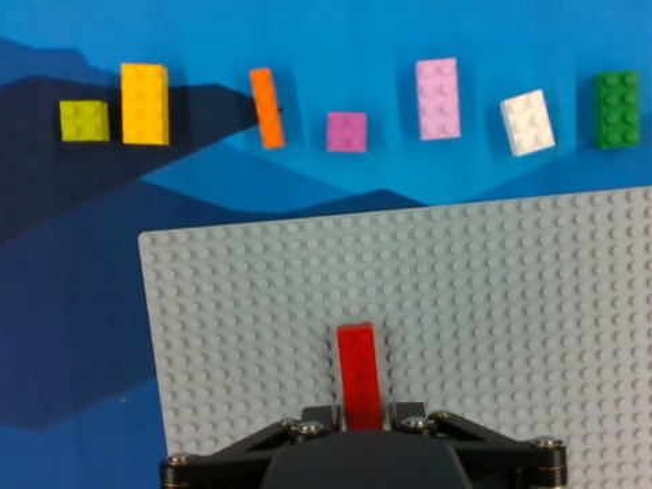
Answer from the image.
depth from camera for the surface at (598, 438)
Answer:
281 mm
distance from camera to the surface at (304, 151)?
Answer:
272 mm
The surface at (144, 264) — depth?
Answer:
280 mm
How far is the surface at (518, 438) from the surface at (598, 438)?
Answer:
38 mm
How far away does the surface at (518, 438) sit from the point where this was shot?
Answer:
282 mm
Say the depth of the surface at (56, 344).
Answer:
288 mm
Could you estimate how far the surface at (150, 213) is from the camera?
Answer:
279 mm
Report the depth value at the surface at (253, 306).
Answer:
281 mm
